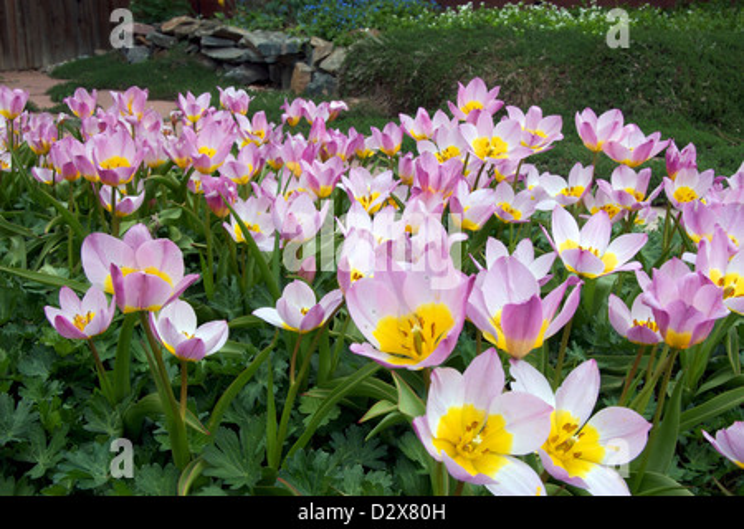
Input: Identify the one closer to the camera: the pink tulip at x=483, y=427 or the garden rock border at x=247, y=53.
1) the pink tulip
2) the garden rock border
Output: 1
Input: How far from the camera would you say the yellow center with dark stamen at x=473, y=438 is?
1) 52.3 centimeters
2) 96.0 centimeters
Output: 1
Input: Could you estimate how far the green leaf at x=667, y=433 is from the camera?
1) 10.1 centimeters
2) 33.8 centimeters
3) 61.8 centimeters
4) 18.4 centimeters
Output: 3
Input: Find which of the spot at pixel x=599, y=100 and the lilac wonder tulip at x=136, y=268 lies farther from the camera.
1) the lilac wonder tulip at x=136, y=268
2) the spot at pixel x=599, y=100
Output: 2
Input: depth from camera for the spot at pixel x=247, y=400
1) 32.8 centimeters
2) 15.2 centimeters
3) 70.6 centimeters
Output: 3
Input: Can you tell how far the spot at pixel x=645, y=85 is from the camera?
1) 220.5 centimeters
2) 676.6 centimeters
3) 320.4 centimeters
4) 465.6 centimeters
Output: 3
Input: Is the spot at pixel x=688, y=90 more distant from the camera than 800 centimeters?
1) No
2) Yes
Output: 1
